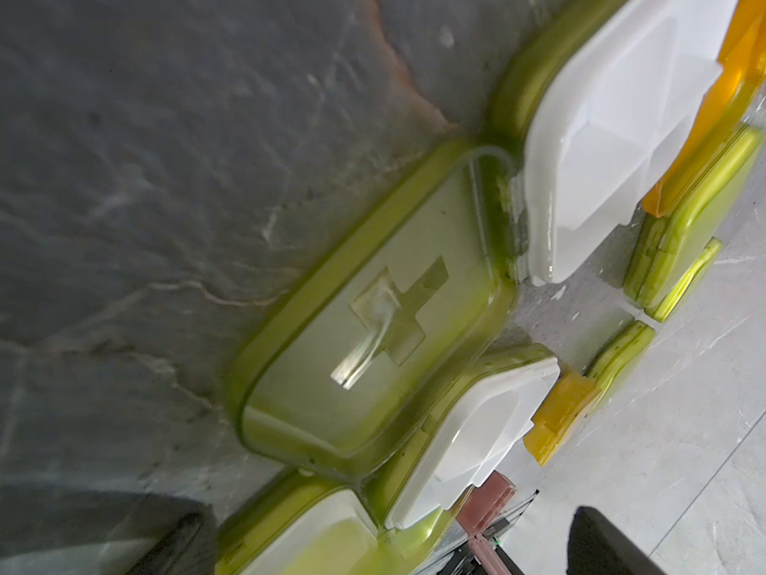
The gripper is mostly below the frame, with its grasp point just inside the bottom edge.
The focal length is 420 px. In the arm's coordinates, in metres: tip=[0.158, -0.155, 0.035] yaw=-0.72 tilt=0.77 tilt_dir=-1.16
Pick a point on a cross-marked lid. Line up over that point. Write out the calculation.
Cross-marked lid: at (400, 309)
Going straight down, the gripper lands at: (329, 461)
Gap right in the picture ≈ 0.026 m
Gap up in the picture ≈ 0.033 m
Picture right, in the arm's axes = (cos(yaw), sin(yaw)) = (cos(-0.72), sin(-0.72)) = (0.752, -0.659)
Picture up, in the arm's axes = (-sin(yaw), cos(yaw)) = (0.659, 0.752)
Move = gap right × picture right + gap up × picture up = 0.026 × (0.752, -0.659) + 0.033 × (0.659, 0.752) = (0.041, 0.008) m
Goal = tip + move = (0.158, -0.155) + (0.041, 0.008) = (0.199, -0.147) m
Length of the move = √(0.041² + 0.008²) = 0.042 m
Already lined up (within 0.02 m)? 0.042 ≥ 0.02, so no
